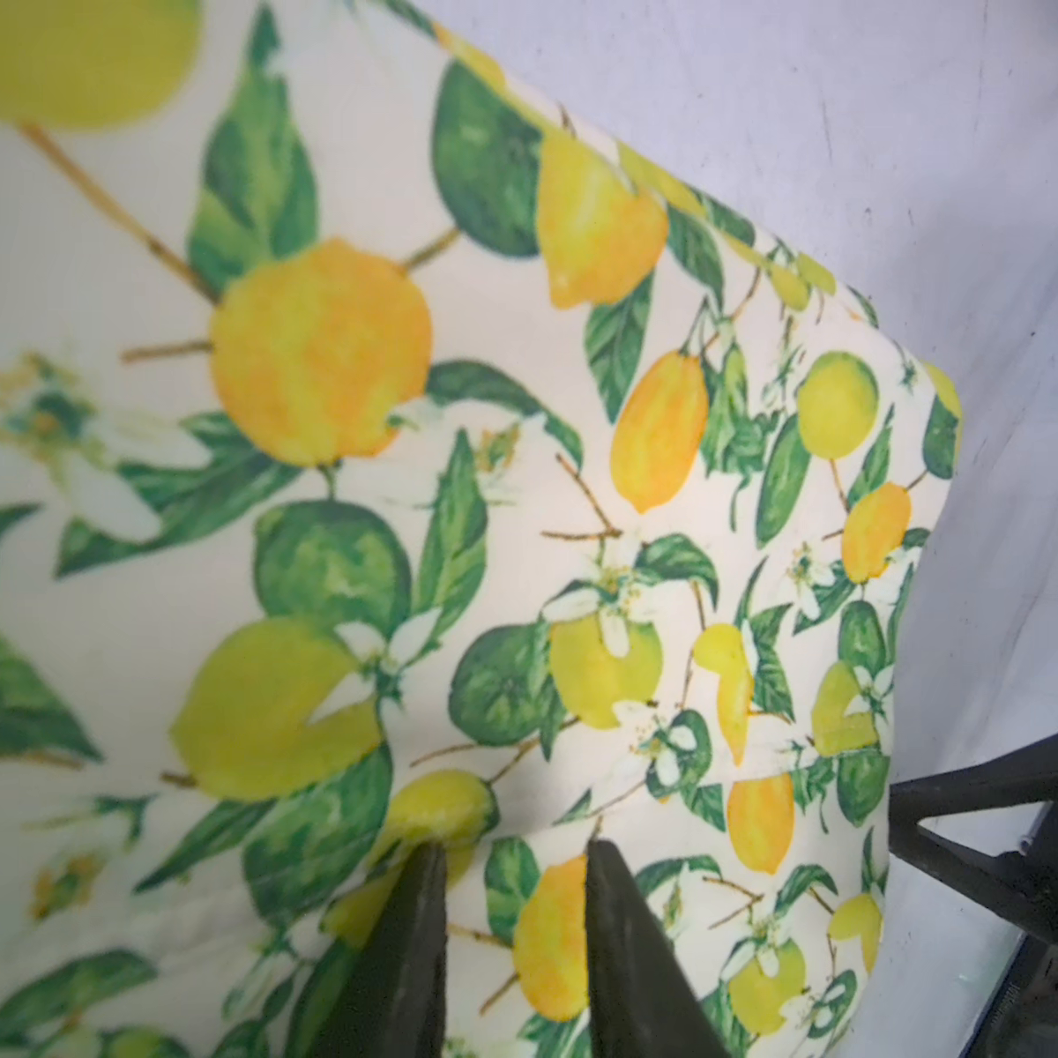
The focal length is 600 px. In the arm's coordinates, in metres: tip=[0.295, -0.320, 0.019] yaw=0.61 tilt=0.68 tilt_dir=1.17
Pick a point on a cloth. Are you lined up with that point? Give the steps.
Cloth: at (272, 479)
Where the gripper would land if lowered vertically: (487, 869)
Gap right in the picture ≈ -0.032 m
Gap up in the picture ≈ 0.059 m
Picture right, in the arm's axes = (cos(yaw), sin(yaw)) = (cos(0.61), sin(0.61)) = (0.820, 0.573)
Picture up, in the arm's axes = (-sin(yaw), cos(yaw)) = (-0.573, 0.820)
Move = gap right × picture right + gap up × picture up = -0.032 × (0.820, 0.573) + 0.059 × (-0.573, 0.820) = (-0.060, 0.030) m
Goal = tip + move = (0.295, -0.320) + (-0.060, 0.030) = (0.235, -0.290) m
Length of the move = √((-0.060)² + 0.030²) = 0.067 m
Lined up (within 0.02 m)? 0.067 ≥ 0.02, so no
